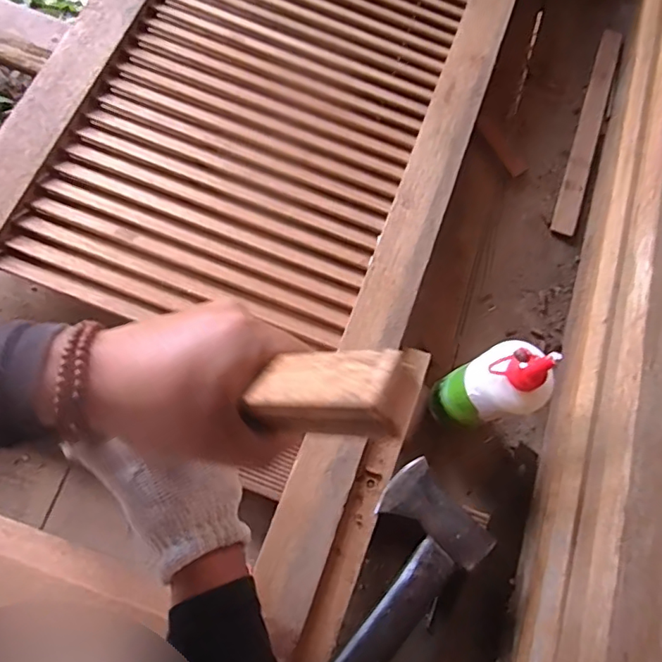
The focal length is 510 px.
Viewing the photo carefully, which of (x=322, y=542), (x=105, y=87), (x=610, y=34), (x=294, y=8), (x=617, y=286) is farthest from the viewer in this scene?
(x=610, y=34)

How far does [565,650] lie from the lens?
45.0 centimetres

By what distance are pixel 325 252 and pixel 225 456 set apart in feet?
1.245

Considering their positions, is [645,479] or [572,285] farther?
[572,285]

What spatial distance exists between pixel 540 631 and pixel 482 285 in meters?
0.396

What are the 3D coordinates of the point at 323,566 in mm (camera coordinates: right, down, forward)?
(-7, 225, 490)

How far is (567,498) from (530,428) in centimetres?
11.4

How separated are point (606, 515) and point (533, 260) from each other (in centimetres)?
35.9

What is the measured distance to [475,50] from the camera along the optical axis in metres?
0.677

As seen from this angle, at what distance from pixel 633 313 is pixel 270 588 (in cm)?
44.3

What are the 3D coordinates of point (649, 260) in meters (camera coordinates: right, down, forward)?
(0.319, -0.070, 0.513)

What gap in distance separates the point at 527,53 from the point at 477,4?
13.8 cm

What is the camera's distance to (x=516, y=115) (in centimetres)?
77.2

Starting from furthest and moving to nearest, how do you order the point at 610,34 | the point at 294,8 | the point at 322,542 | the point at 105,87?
1. the point at 610,34
2. the point at 294,8
3. the point at 105,87
4. the point at 322,542

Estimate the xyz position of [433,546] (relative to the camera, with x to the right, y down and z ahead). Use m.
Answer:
(0.102, 0.215, 0.511)

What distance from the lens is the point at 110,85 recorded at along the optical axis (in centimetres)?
62.8

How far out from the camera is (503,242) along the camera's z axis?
27.58 inches

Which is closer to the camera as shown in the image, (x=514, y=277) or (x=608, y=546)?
(x=608, y=546)

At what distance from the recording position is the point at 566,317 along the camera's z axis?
0.675 meters

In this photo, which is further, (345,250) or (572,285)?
(572,285)

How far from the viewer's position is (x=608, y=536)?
44.4 centimetres

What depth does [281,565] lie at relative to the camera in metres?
0.484

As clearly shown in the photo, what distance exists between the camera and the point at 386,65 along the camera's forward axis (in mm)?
682
